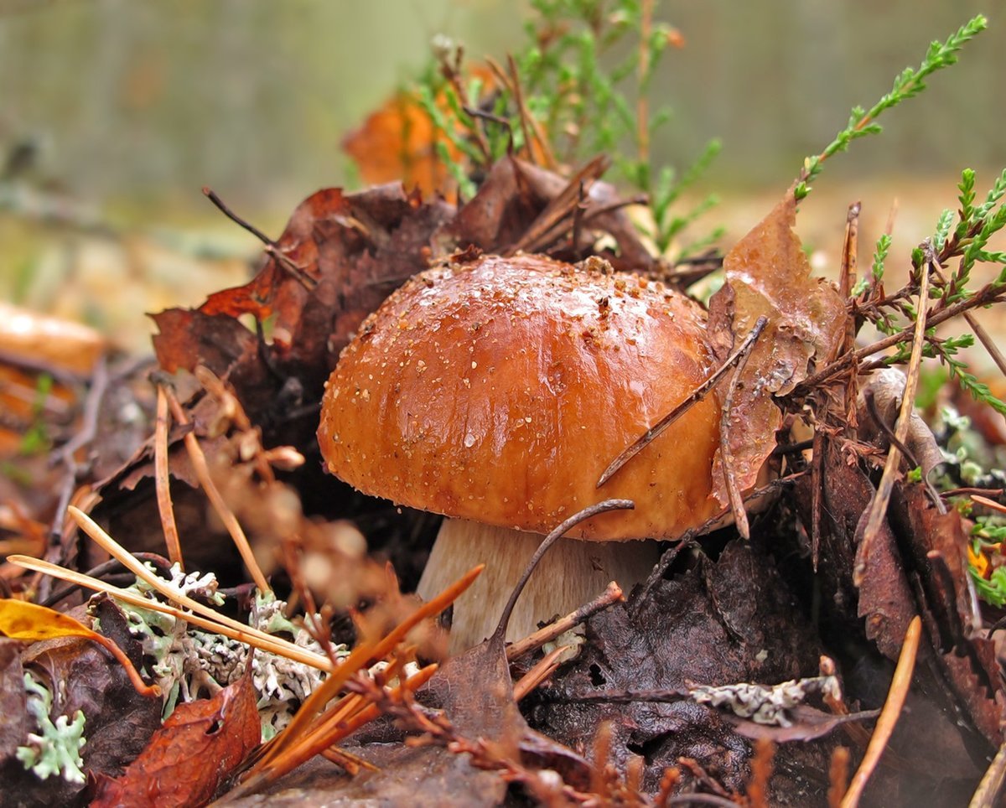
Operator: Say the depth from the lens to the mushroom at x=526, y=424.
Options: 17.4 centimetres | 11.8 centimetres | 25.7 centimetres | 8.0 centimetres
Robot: 17.4 centimetres
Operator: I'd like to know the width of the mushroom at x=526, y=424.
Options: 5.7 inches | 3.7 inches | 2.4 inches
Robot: 2.4 inches
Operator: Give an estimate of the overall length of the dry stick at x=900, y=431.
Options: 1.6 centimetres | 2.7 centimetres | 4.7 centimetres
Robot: 4.7 centimetres
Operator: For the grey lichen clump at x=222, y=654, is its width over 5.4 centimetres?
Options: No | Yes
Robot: No
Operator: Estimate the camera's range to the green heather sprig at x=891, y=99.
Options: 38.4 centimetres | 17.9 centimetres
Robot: 17.9 centimetres
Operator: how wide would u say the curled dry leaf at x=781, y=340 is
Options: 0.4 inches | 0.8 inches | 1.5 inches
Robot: 0.8 inches
